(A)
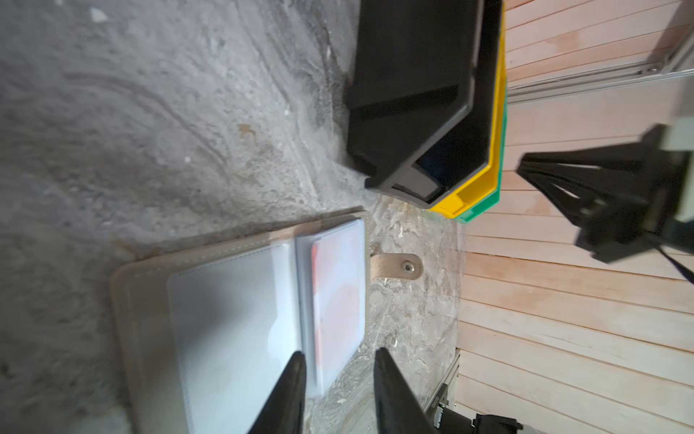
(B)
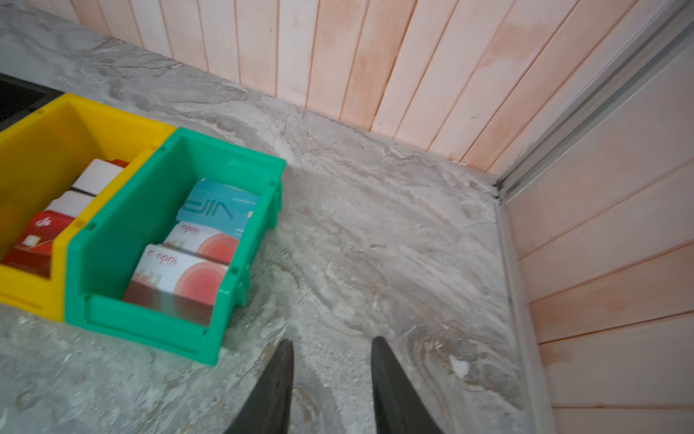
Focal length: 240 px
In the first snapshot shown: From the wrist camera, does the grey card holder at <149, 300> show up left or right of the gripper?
Left.

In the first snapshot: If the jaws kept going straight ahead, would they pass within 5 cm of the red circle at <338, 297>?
Yes.

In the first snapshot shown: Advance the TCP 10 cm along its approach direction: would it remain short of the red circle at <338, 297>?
No.

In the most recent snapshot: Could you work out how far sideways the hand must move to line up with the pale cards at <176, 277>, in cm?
14 cm left.

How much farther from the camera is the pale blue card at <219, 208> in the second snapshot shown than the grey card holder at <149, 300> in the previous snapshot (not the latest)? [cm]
19 cm.

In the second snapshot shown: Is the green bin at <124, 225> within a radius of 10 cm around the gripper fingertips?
No.

